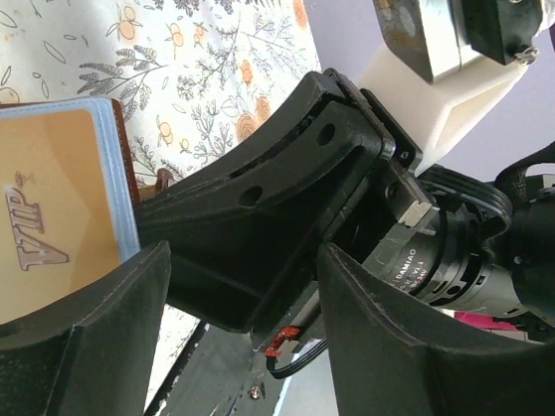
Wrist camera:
Query: how far r the fingers from the VIP card near (16, 215)
Use cm. Reply in plain English.
Result: Straight-line range from the fingertips to the VIP card near (16, 215): 7.7cm.
